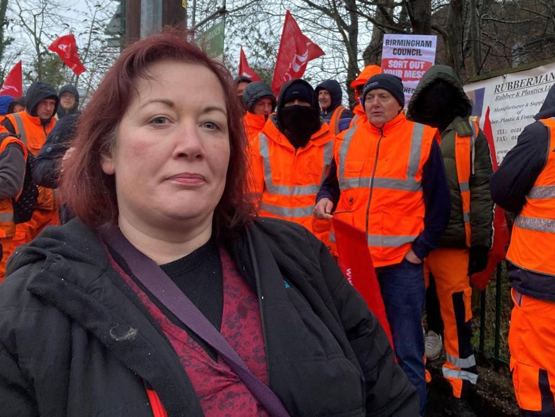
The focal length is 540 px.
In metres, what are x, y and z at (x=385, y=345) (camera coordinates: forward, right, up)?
(1.78, 0.36, -0.45)

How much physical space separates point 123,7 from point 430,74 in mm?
2707

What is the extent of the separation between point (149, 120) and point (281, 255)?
0.57 metres

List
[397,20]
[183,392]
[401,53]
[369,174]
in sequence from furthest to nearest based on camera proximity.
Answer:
[397,20] → [401,53] → [369,174] → [183,392]

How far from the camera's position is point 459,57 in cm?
726

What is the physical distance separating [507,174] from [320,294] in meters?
1.73

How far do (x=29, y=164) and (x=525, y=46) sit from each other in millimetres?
8385

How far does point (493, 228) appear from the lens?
4027 mm

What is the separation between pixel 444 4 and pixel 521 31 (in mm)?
1823

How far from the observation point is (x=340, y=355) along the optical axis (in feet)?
5.07

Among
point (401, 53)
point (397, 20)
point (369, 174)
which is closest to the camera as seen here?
point (369, 174)

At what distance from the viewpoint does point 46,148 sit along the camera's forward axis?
4.40m

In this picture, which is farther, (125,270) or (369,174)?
(369,174)

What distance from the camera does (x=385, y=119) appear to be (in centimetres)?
376

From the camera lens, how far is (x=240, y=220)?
1799mm

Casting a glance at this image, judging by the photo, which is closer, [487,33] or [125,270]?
[125,270]

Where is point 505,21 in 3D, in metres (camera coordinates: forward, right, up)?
(8.60, 3.69, 3.02)

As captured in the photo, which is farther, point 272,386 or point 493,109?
point 493,109

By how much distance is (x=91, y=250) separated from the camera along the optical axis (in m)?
1.49

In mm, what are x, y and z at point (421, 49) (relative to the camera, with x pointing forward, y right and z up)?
(6351, 1706, 1876)

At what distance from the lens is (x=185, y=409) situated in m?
1.27

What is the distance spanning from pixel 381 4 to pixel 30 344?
7.57 meters

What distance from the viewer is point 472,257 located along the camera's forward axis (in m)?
3.94
